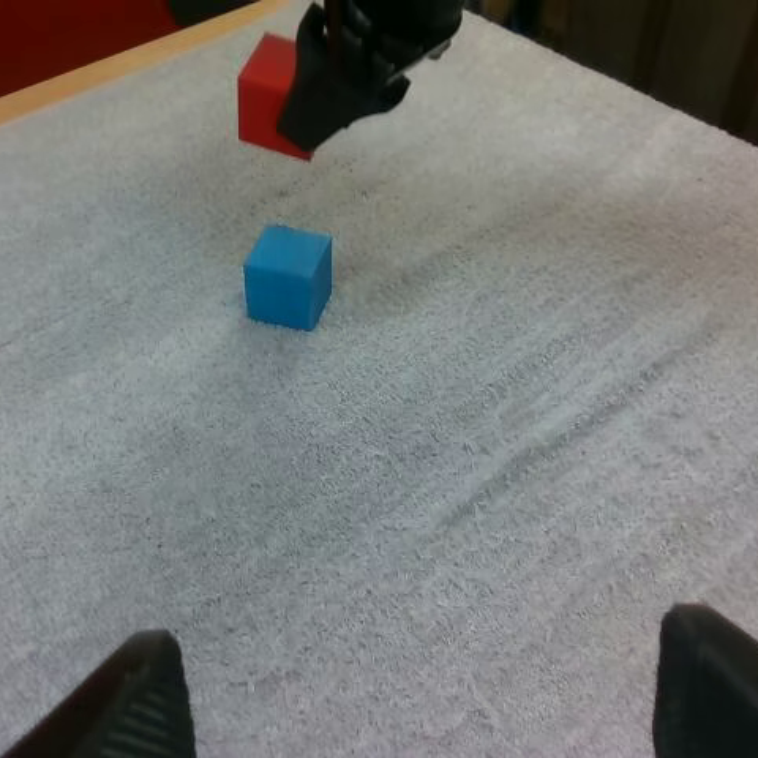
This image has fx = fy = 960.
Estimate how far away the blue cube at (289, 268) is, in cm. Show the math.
Physical size ≈ 5.5 cm
Opposite edges: (278, 325), (297, 229)
Apparent size = √((297 - 278)² + (325 - 229)²) = 98 px
Depth = focal length × physical size / apparent size = 960 × 5.5 / 98 = 53.9 cm
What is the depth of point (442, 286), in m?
0.577
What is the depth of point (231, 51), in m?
0.767
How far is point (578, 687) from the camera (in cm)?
40.2
